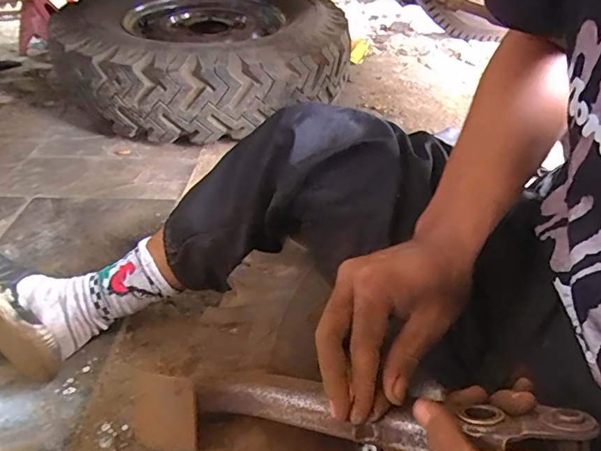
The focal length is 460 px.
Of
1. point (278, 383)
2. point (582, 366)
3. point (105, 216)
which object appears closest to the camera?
point (582, 366)

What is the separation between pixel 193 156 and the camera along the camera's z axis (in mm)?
1047

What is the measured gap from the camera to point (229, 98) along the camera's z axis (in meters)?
0.97

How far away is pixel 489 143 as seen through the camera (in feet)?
1.22

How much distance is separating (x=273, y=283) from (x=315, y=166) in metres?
0.14

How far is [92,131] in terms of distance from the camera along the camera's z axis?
1116mm

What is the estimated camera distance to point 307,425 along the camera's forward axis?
0.34 m

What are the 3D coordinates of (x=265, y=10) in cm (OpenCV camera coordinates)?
(-8.9, -56.4, 121.3)

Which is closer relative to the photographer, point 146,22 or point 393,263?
point 393,263

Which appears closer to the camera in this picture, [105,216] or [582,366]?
[582,366]

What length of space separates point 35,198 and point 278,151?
625mm

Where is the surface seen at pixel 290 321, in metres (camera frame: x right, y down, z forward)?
(-0.009, 0.097, 0.465)

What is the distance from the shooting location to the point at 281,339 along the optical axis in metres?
0.45

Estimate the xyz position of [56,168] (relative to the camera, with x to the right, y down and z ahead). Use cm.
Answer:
(-52.1, -12.2, 102.2)

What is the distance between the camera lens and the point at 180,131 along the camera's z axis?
40.30 inches

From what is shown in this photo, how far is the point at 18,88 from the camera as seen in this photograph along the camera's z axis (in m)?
1.16

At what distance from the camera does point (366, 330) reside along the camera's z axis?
0.993 feet

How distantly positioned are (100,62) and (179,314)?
1.796 feet

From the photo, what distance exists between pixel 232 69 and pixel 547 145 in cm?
71.2

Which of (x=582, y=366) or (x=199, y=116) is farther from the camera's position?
(x=199, y=116)

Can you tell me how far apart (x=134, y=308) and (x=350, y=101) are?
2.720 ft

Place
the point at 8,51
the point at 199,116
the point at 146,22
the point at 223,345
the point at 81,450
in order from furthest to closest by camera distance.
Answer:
the point at 8,51, the point at 146,22, the point at 199,116, the point at 81,450, the point at 223,345

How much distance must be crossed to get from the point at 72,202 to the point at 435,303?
32.22 inches
